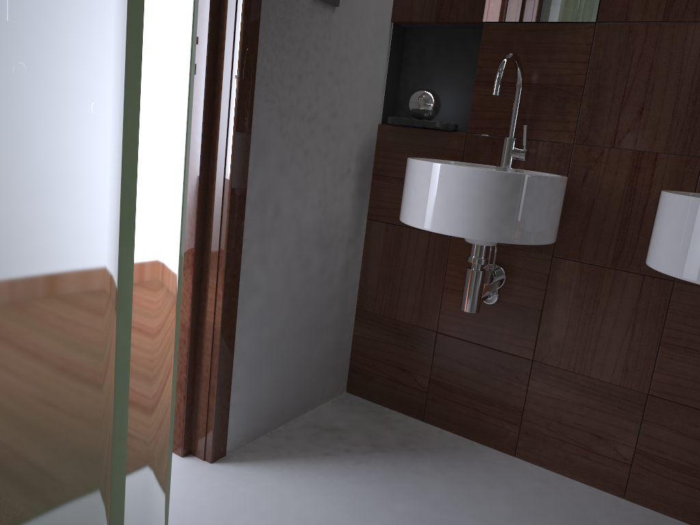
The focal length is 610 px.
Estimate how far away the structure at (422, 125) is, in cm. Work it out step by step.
Opposite edges: (387, 120), (457, 127)
Actual span ≈ 22.2 cm
Span in pixels = √((457 - 387)² + (127 - 120)²) = 70 px
Distance from the camera = focal length · actual span / span in pixels = 610 · 22.2 / 70 = 193.5 cm
